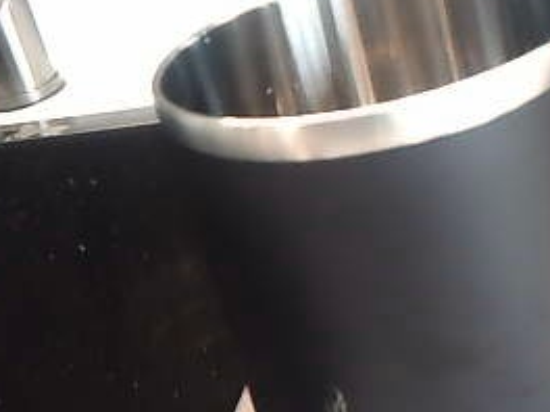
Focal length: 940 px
[INFO] the mug @ (x=440, y=304) z-depth: 15.6 centimetres
[INFO] pixel (x=190, y=75) depth: 18.7 centimetres
[INFO] depth of pixel (x=153, y=186): 45.8 centimetres
[INFO] depth at pixel (x=217, y=36): 19.6 centimetres
[INFO] distance camera to pixel (x=305, y=53): 20.8 centimetres
[INFO] depth at pixel (x=332, y=263): 15.5 centimetres
